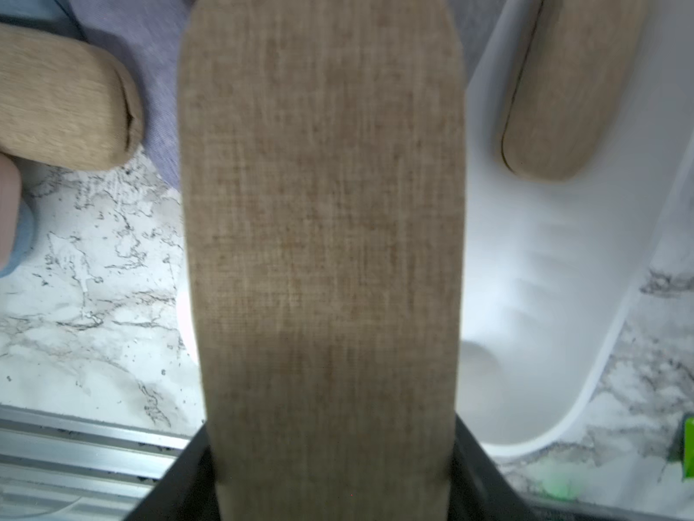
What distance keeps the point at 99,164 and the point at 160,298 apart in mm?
105

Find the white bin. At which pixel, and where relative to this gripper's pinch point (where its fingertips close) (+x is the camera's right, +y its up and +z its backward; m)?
[558,280], offset (0.154, 0.036, -0.119)

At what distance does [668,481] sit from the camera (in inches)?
12.16

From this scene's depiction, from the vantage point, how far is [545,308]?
0.22m

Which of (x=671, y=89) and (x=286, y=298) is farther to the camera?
(x=671, y=89)

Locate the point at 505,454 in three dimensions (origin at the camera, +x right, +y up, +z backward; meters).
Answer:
(0.101, -0.115, -0.193)

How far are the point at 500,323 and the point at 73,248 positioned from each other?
1.102 ft

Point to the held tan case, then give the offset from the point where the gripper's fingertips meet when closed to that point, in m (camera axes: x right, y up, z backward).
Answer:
(324, 226), offset (-0.001, 0.056, 0.033)

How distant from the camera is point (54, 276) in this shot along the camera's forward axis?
20.8cm

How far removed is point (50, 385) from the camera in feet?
0.72

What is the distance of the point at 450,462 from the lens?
7.4cm

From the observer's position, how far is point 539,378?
0.21 meters

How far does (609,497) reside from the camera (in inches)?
11.97

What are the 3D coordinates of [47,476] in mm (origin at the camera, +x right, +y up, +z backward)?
(-247, -166, -232)

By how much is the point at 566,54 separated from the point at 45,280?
1.278ft

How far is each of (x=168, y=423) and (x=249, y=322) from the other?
240 mm

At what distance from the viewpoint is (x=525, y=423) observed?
0.667 ft

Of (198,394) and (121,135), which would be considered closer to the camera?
(121,135)

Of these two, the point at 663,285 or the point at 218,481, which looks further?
the point at 663,285
